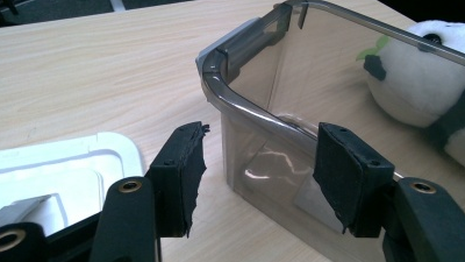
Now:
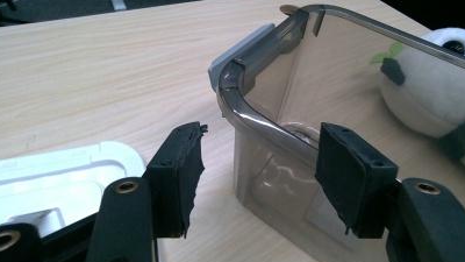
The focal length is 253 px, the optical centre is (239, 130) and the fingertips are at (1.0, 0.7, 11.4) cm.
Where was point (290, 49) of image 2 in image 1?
[275, 41]
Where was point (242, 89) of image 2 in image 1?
[225, 75]
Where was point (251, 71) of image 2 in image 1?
[235, 60]
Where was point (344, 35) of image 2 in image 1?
[328, 27]
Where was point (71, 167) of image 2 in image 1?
[69, 156]
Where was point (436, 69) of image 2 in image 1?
[413, 63]
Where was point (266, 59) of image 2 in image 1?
[251, 50]
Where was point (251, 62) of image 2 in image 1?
[235, 51]
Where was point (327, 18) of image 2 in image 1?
[310, 11]
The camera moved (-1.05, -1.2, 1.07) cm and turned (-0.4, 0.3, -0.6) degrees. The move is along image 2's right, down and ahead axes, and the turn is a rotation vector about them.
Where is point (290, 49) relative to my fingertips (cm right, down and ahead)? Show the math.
Match in image 1: (275, 41)
Lens distortion: small
Without the rotation = (275, 41) rotated by (0.4, -0.3, 0.6) degrees = (275, 39)
Disparity in x = 275 − 290 = -15 px
Pixels from centre = 275 − 239 = 36 px
Depth = (focal length × move right − pixels from centre × move ahead) ÷ disparity = (253 × (-1.05) − 36 × 1.07) ÷ (-15) = (-265.65 − 38.52) ÷ (-15) = -304.17 ÷ (-15) = 20.3 cm
Right of the camera = (x − centre x) × depth ÷ focal length = (290 − 239) × 20.3 ÷ 253 = 4.1 cm
Down from the camera = (y − centre y) × depth ÷ focal length = (49 − 130) × 20.3 ÷ 253 = -6.5 cm
From the fingertips = (right, down, depth) − fingertips = (4.1, -6.5, 20.3) − (1.0, 0.7, 11.4) = (3.1, -7.2, 8.9) cm
Between the fingers? no
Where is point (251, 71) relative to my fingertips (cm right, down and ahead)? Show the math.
Match in image 1: (235, 60)
Lens distortion: small
Without the rotation = (235, 60) rotated by (0.4, -0.3, 0.6) degrees = (234, 58)
Disparity in x = 234 − 251 = -17 px
Pixels from centre = 234 − 239 = -5 px
Depth = (focal length × move right − pixels from centre × move ahead) ÷ disparity = (253 × (-1.05) − (-5) × 1.07) ÷ (-17) = (-265.65 − (-5.35)) ÷ (-17) = -260.3 ÷ (-17) = 15.3 cm
Right of the camera = (x − centre x) × depth ÷ focal length = (251 − 239) × 15.3 ÷ 253 = 0.7 cm
Down from the camera = (y − centre y) × depth ÷ focal length = (71 − 130) × 15.3 ÷ 253 = -3.6 cm
From the fingertips = (right, down, depth) − fingertips = (0.7, -3.6, 15.3) − (1.0, 0.7, 11.4) = (-0.3, -4.3, 3.9) cm
Between the fingers? no
